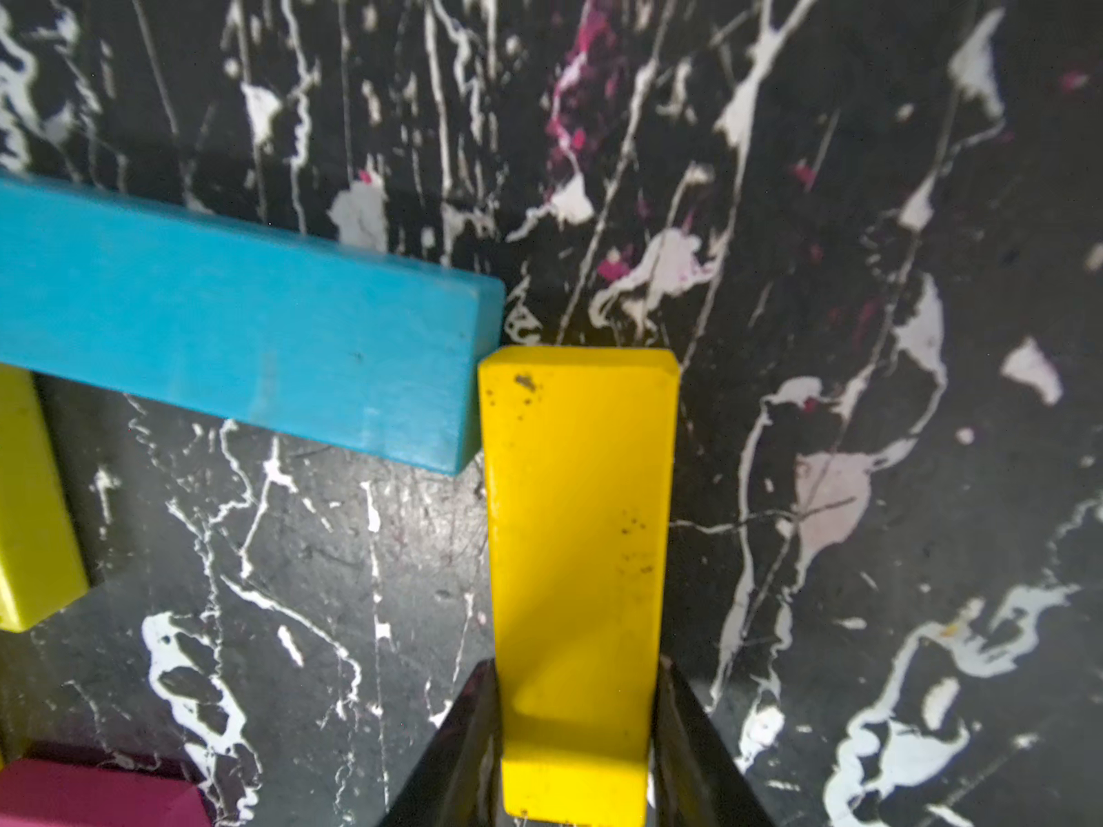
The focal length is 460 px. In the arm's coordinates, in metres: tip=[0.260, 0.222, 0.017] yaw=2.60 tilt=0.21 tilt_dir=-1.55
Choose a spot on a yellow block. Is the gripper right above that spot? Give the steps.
Yellow block: at (578, 537)
Going straight down, the gripper lands at: (582, 683)
Gap right in the image ≈ 0.000 m
Gap up in the image ≈ 0.037 m
Image right, in the arm's axes = (cos(yaw), sin(yaw)) = (cos(2.60), sin(2.60)) = (-0.857, 0.516)
Image up, in the arm's axes = (-sin(yaw), cos(yaw)) = (-0.516, -0.857)
Move = gap right * image right + gap up * image up = 0.000 * (-0.857, 0.516) + 0.037 * (-0.516, -0.857) = (-0.019, -0.032) m
Goal = tip + move = (0.260, 0.222) + (-0.019, -0.032) = (0.241, 0.190) m
Length of the move = sqrt((-0.019)^2 + (-0.032)^2) = 0.037 m
Lined up (within 0.02 m)? 0.037 >= 0.02, so no
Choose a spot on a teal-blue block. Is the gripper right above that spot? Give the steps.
Teal-blue block: at (223, 315)
Going straight down, the gripper lands at: (582, 683)
Gap right in the image ≈ -0.057 m
Gap up in the image ≈ 0.069 m
Image right, in the arm's axes = (cos(yaw), sin(yaw)) = (cos(2.60), sin(2.60)) = (-0.857, 0.516)
Image up, in the arm's axes = (-sin(yaw), cos(yaw)) = (-0.516, -0.857)
Move = gap right * image right + gap up * image up = -0.057 * (-0.857, 0.516) + 0.069 * (-0.516, -0.857) = (0.013, -0.089) m
Goal = tip + move = (0.260, 0.222) + (0.013, -0.089) = (0.273, 0.133) m
Length of the move = sqrt(0.013^2 + (-0.089)^2) = 0.090 m
Lined up (within 0.02 m)? 0.090 >= 0.02, so no
